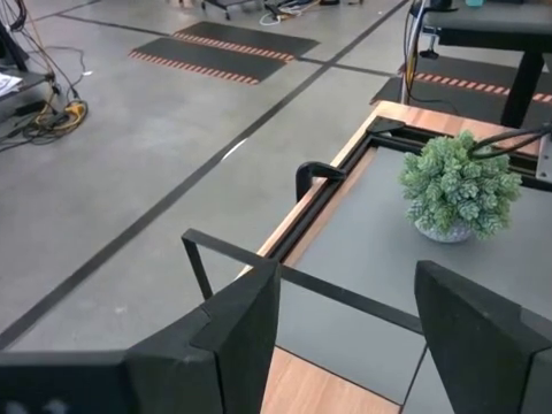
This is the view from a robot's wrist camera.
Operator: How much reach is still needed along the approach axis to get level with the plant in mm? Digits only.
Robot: 318
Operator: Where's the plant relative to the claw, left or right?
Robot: right
